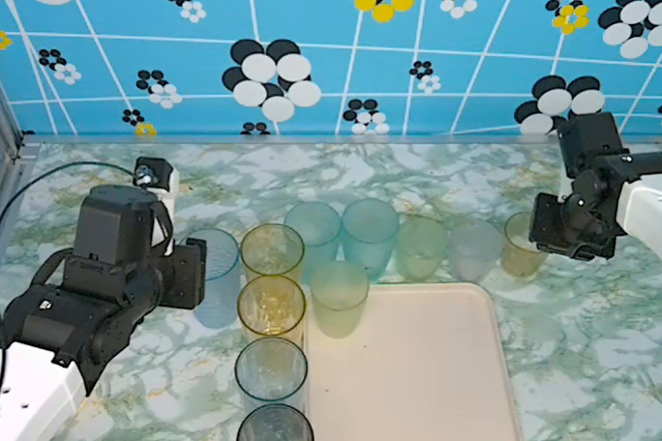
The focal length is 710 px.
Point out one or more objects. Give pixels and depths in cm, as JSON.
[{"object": "grey-blue clear cup", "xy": [278, 368], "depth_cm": 85.2}, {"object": "amber cup back", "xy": [284, 250], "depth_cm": 97.4}]
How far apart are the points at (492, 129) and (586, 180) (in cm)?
55.5
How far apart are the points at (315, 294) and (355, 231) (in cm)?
10.7
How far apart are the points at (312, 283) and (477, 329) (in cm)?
25.2
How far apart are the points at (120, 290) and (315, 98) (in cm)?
70.3
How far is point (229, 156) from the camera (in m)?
1.215
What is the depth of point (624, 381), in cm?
94.7
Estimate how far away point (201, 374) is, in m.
0.959
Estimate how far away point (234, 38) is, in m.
1.117
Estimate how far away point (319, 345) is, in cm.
97.8
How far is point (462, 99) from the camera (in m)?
1.214
